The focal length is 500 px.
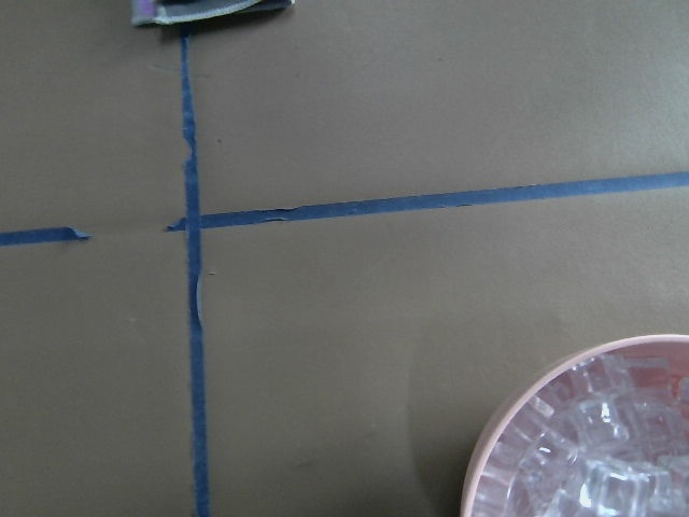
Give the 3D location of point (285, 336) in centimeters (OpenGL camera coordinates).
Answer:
(-4.2, -5.5, -34.5)

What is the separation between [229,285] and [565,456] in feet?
0.77

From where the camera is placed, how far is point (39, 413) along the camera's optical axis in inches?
13.57

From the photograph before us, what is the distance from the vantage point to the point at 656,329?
339mm

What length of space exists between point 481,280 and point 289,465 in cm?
18.2

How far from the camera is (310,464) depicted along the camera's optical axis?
0.34 metres

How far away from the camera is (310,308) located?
0.35 meters

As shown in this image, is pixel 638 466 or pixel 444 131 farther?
pixel 444 131

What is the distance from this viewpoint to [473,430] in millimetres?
335

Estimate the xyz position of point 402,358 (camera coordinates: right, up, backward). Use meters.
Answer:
(0.039, -0.070, -0.342)

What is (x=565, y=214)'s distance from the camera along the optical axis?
348 mm

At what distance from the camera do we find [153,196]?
0.36 meters

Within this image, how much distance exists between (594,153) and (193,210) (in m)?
0.29

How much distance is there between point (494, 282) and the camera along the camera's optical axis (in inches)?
13.59

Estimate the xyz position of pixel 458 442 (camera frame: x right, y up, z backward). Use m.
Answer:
(0.076, -0.125, -0.335)

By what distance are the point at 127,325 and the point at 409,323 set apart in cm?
19.7

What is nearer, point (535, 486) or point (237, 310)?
point (535, 486)

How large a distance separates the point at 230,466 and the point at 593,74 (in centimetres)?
37.5

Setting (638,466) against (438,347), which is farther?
(438,347)

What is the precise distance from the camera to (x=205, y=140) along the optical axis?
0.36 metres

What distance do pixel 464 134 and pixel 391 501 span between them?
25.8cm
